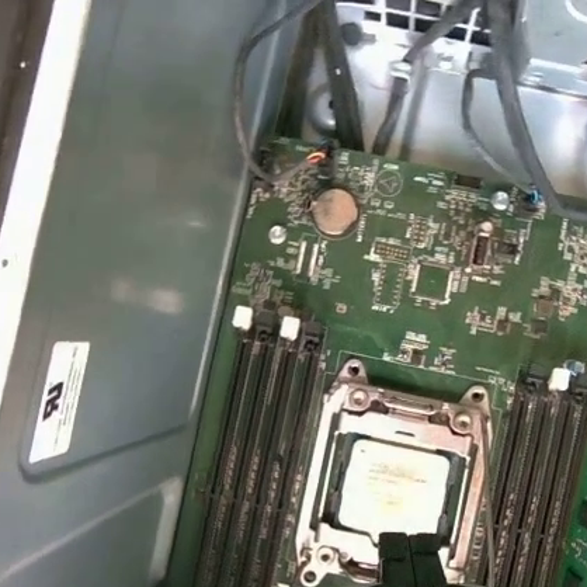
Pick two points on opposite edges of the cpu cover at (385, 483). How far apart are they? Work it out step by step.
Real size ≈ 7.7 cm
Endpoints: (310, 468), (480, 503)
Apparent size = sqrt((480 - 310)^2 + (503 - 468)^2) = 174 px
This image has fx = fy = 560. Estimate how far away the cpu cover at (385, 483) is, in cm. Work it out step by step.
Distance from the camera = focal length * real size / apparent size = 560 * 7.7 / 174 = 24.8 cm
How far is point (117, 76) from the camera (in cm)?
13.5
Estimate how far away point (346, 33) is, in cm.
26.2
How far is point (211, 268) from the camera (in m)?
0.231
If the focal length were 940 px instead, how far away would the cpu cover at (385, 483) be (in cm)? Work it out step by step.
Distance from the camera = focal length * real size / apparent size = 940 * 7.7 / 174 = 41.6 cm
